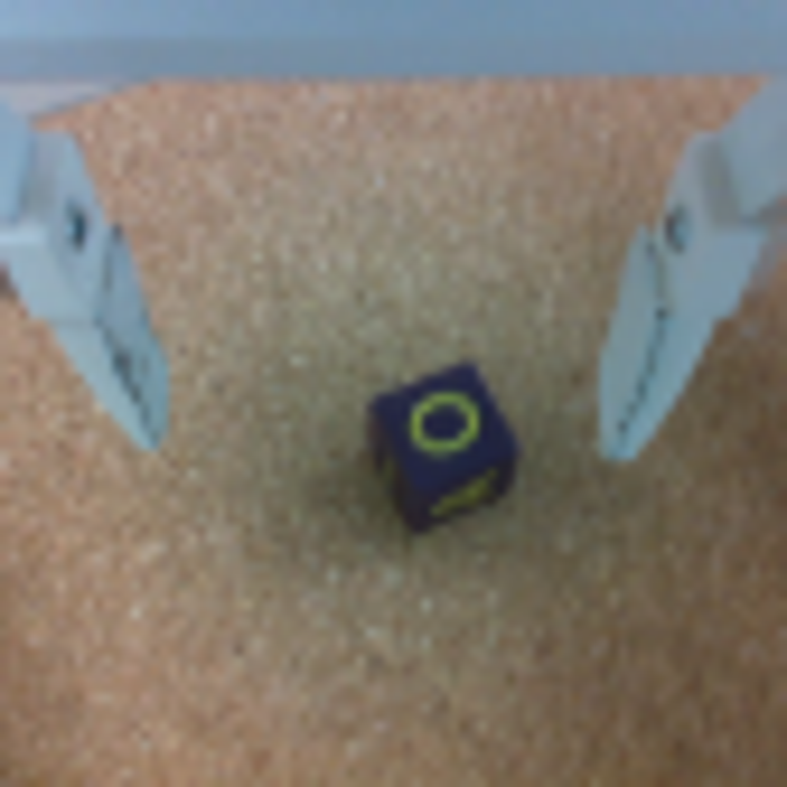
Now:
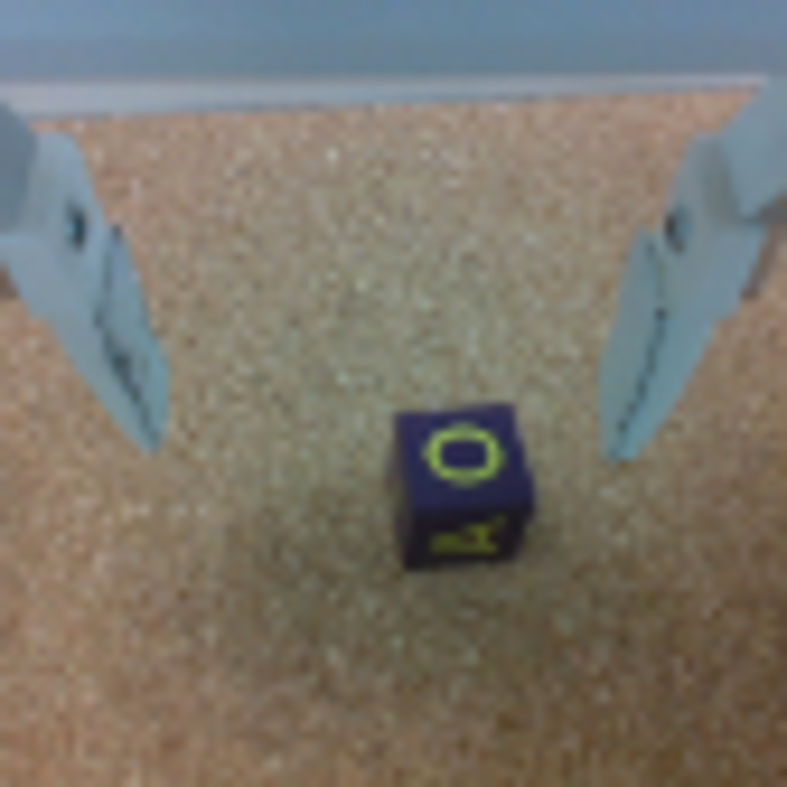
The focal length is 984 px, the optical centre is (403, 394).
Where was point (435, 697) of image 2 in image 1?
[473, 644]
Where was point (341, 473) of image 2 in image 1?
[328, 456]
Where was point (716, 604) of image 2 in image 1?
[692, 489]
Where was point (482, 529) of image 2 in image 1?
[475, 486]
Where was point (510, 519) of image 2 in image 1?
[499, 471]
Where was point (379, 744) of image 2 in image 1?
[436, 701]
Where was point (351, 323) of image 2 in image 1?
[291, 300]
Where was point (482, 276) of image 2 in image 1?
[402, 218]
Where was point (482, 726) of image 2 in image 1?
[520, 658]
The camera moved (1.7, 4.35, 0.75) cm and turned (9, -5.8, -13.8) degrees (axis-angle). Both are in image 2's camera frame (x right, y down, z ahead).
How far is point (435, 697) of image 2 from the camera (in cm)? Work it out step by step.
In image 1: (473, 644)
Lens distortion: small
Without the rotation = (473, 644) rotated by (-9, 5.8, 13.8) degrees = (495, 842)
Disparity in y = 842 − 697 = 145 px
Pixels from centre = 842 − 394 = 448 px
Depth = (focal length × move down − pixels from centre × move ahead) ÷ disparity = (984 × 4.35 − 448 × 0.75) ÷ 145 = (4280.4 − 336) ÷ 145 = 3944.4 ÷ 145 = 27.2 cm
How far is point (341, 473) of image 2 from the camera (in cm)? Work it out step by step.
In image 1: (328, 456)
Lens distortion: small
Without the rotation = (328, 456) rotated by (-9, 5.8, 13.8) degrees = (395, 604)
Disparity in y = 604 − 473 = 131 px
Pixels from centre = 604 − 394 = 210 px
Depth = (focal length × move down − pixels from centre × move ahead) ÷ disparity = (984 × 4.35 − 210 × 0.75) ÷ 131 = (4280.4 − 157.5) ÷ 131 = 4122.9 ÷ 131 = 31.5 cm
